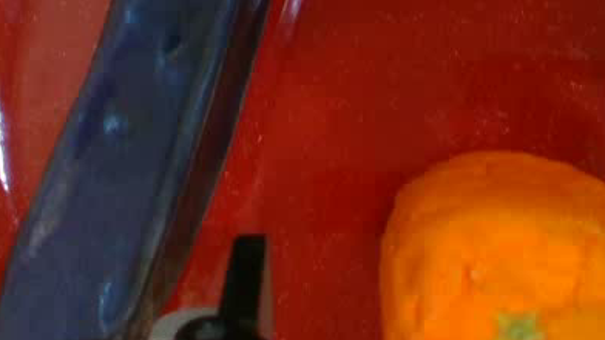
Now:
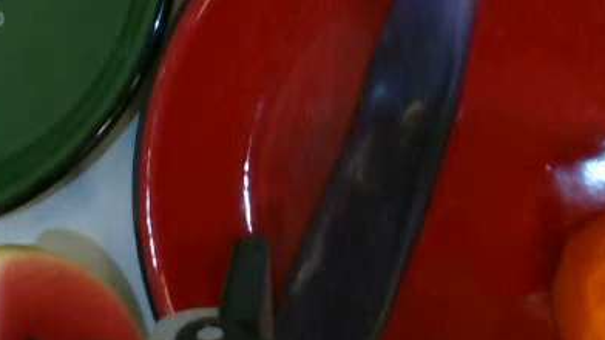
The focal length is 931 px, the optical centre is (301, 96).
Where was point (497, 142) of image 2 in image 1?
[323, 59]
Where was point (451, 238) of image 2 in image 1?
[260, 184]
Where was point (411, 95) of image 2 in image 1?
out of view
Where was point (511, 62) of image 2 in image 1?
out of view
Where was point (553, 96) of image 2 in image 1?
out of view
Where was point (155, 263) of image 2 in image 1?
out of view
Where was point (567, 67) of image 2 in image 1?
out of view
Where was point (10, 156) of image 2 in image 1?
out of view
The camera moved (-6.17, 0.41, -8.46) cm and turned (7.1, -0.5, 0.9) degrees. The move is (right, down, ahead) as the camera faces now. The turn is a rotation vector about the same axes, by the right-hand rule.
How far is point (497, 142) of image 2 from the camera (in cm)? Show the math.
Match in image 1: (323, 59)
Lens distortion: small
Corrected for the turn = (323, 59) rotated by (-7.1, 0.5, -0.9) degrees = (332, 174)
Disparity in x = 332 - 497 = -165 px
Pixels from centre = 332 - 301 = 31 px
Depth = (focal length * move right - pixels from centre * move ahead) / disparity = (931 * (-6.17) - 31 * (-8.46)) / (-165) = (-5744.27 - (-262.26)) / (-165) = -5482.01 / (-165) = 33.2 cm
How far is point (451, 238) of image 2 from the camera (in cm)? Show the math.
Match in image 1: (260, 184)
Lens distortion: small
Corrected for the turn = (260, 184) rotated by (-7.1, 0.5, -0.9) degrees = (270, 303)
Disparity in x = 270 - 451 = -181 px
Pixels from centre = 270 - 301 = -31 px
Depth = (focal length * move right - pixels from centre * move ahead) / disparity = (931 * (-6.17) - (-31) * (-8.46)) / (-181) = (-5744.27 - 262.26) / (-181) = -6006.53 / (-181) = 33.2 cm
